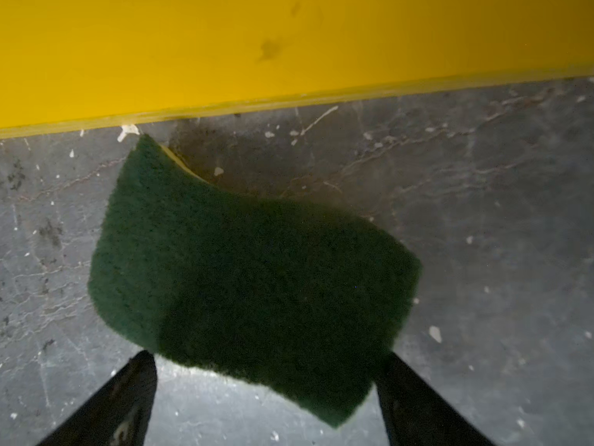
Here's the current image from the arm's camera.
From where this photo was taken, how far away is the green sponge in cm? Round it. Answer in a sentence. That's 9 cm.
